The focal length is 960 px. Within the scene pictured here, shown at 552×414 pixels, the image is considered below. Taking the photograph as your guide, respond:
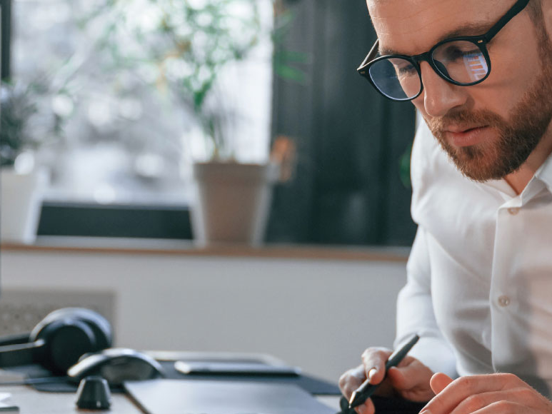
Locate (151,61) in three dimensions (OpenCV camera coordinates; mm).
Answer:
(-337, -392, 2621)

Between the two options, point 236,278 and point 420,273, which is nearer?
point 420,273

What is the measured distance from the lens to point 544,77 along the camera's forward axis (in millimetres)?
1209

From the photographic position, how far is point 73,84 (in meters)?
2.65

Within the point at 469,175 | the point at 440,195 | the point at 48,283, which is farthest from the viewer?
the point at 48,283

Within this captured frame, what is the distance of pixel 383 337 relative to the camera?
2.39m

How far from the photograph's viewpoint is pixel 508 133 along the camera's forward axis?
1.20m

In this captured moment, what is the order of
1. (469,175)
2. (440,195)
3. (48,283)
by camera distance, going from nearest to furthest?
(469,175)
(440,195)
(48,283)

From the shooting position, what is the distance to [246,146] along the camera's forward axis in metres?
2.72

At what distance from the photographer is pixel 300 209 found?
8.92 feet

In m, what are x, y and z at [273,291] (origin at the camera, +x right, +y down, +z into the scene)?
(0.00, 0.21, 2.40)

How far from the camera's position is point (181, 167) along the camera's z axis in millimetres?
2695

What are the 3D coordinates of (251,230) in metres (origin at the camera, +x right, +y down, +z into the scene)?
(-0.06, 0.06, 2.48)

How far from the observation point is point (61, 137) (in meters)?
2.66

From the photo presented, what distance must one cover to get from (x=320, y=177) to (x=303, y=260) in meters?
0.37

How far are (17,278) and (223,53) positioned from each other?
774 mm

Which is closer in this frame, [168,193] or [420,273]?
[420,273]

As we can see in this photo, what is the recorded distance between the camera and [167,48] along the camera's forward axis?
8.56ft

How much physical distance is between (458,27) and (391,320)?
4.53 feet

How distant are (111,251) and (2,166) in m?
0.38

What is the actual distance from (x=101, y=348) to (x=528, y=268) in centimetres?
73

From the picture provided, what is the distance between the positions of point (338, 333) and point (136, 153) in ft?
2.52

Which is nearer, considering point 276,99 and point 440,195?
point 440,195
